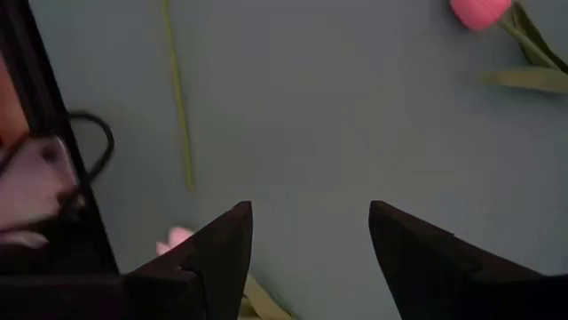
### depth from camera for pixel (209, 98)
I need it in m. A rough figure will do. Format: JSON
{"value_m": 0.22}

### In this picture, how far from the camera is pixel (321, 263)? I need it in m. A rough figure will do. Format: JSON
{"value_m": 0.24}

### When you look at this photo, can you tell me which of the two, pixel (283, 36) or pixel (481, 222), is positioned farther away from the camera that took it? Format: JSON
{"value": "pixel (481, 222)"}

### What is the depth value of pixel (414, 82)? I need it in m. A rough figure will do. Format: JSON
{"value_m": 0.23}

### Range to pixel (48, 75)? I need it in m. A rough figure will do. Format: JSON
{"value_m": 0.20}

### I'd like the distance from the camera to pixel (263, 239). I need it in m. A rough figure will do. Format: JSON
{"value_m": 0.24}

